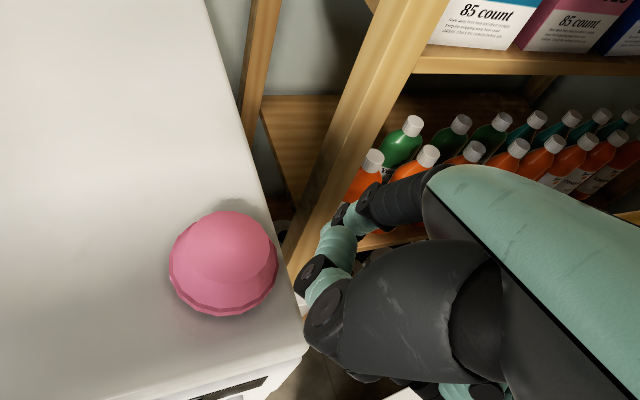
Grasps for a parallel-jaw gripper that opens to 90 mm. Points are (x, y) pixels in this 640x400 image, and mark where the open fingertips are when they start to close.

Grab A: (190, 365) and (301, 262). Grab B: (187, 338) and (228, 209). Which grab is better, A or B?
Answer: B

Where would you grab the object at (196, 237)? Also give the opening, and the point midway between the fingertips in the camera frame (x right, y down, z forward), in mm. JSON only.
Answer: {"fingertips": [[148, 259], [293, 280]], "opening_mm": 87, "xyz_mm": [-59, 43, 247]}

